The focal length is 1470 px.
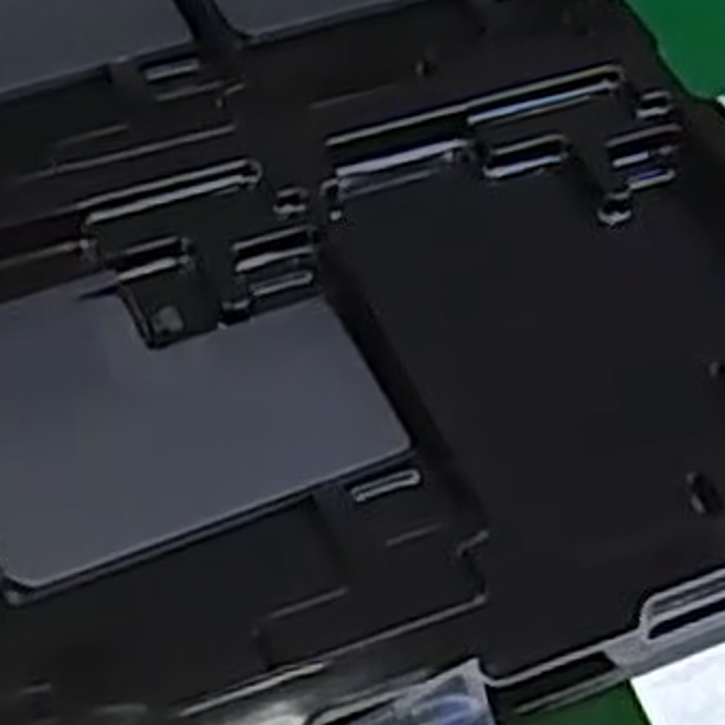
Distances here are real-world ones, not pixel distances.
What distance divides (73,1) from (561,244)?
0.146 meters

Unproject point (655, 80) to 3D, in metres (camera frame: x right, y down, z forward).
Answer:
(0.076, -0.073, 0.385)

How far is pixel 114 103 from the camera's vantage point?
1.191 ft

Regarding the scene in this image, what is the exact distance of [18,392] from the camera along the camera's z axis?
0.312 m

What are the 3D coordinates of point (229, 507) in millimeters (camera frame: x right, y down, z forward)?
(-27, 30, 306)

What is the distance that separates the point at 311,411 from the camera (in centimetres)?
31.9

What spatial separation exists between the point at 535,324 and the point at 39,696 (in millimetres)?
137

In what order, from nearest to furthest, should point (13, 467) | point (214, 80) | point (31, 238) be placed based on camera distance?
point (13, 467) < point (31, 238) < point (214, 80)

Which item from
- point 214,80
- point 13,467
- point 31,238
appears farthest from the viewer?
point 214,80

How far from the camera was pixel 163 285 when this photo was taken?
0.332 metres

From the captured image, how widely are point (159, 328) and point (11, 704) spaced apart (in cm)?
9.1

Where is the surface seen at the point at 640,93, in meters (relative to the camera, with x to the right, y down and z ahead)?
(0.071, -0.069, 0.381)

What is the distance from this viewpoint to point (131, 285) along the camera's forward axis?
331 mm

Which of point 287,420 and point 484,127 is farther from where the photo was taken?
point 484,127

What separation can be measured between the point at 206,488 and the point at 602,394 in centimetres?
9.1

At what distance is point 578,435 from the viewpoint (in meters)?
0.325

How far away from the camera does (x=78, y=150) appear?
0.351 meters

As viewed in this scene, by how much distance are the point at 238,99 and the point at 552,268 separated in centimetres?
8.9

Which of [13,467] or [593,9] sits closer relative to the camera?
[13,467]

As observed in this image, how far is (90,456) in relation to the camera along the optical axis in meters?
0.307

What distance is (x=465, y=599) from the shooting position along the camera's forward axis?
0.293 m

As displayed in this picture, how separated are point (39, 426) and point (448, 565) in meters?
0.089
